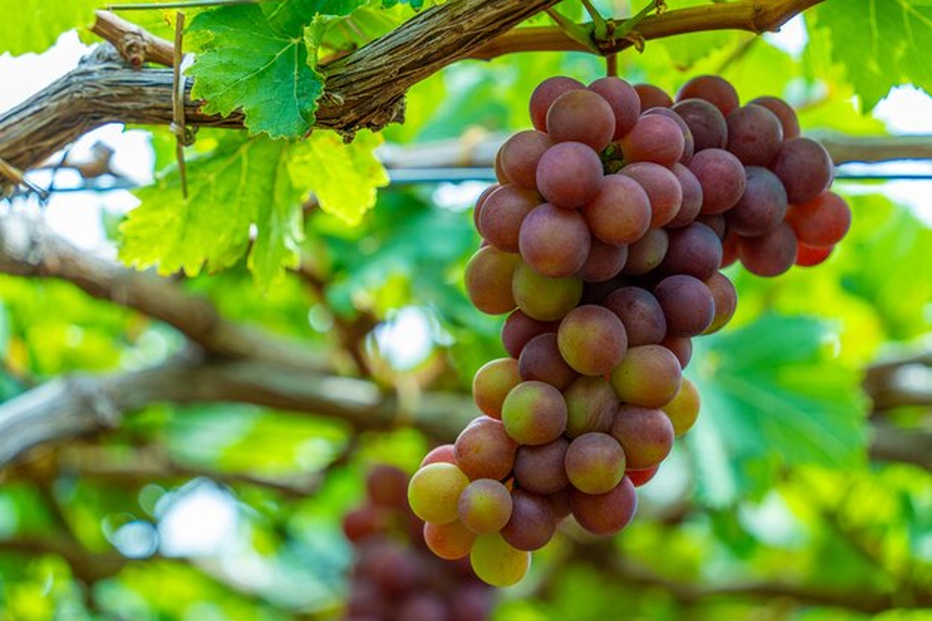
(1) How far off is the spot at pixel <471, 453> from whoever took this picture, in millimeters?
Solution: about 497mm
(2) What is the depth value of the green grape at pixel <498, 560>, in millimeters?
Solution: about 498mm
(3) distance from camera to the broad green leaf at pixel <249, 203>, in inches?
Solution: about 24.5in
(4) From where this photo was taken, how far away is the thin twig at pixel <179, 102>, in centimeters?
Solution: about 54.5cm
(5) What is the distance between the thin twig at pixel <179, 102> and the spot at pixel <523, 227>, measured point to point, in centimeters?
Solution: about 12.6cm
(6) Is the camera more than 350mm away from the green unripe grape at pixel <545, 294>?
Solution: yes
